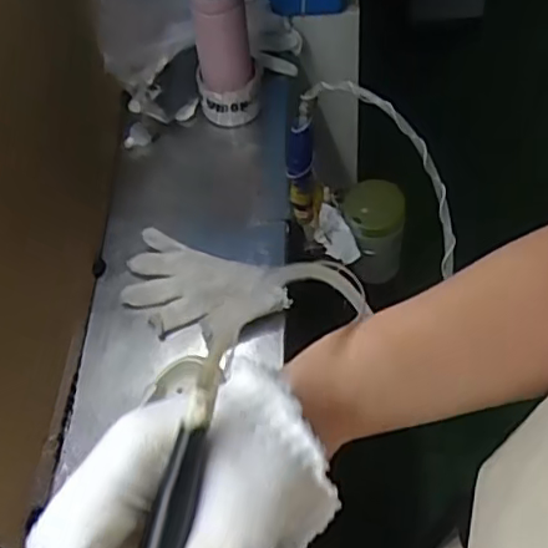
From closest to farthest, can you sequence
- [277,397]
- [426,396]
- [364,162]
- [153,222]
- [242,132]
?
[277,397] < [426,396] < [153,222] < [242,132] < [364,162]

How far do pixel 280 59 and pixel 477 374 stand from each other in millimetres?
779

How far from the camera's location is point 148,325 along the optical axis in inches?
29.34

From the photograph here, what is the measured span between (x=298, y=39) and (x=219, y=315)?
54.3 centimetres

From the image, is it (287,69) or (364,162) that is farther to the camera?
(364,162)

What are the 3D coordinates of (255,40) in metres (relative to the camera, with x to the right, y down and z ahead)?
(-0.026, -0.335, 0.988)

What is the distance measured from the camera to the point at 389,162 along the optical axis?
123.7cm

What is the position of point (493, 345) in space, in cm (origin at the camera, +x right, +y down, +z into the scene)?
(9.7, 3.1, 30.6)

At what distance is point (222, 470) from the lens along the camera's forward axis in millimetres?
245

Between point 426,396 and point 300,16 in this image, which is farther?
point 300,16

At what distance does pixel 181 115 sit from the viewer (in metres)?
0.946

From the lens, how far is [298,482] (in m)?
0.252

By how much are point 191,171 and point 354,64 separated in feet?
1.364

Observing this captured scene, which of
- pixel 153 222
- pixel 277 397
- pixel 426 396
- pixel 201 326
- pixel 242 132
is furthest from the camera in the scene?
pixel 242 132

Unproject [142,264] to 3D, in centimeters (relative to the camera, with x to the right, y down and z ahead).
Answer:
(-15.0, -1.1, 79.1)

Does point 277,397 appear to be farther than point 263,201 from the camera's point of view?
No

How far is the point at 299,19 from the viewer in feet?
3.491

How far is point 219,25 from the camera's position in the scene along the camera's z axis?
80.2cm

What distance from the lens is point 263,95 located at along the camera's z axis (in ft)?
3.156

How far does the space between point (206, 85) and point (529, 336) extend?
2.230ft

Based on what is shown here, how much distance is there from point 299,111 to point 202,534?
1.646 feet

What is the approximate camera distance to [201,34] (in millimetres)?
829

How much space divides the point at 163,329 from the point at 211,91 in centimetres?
34.1
